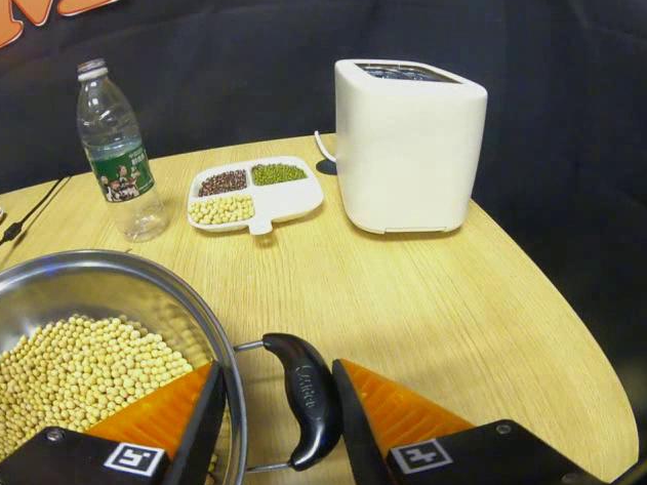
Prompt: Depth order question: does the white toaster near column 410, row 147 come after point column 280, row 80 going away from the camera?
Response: No

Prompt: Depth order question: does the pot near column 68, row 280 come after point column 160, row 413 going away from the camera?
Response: Yes

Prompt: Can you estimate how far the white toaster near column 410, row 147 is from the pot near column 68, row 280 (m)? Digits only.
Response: 0.300

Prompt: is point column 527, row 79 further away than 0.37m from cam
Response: Yes

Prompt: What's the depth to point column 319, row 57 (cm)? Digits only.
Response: 52.8

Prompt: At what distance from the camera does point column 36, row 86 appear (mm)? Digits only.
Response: 380

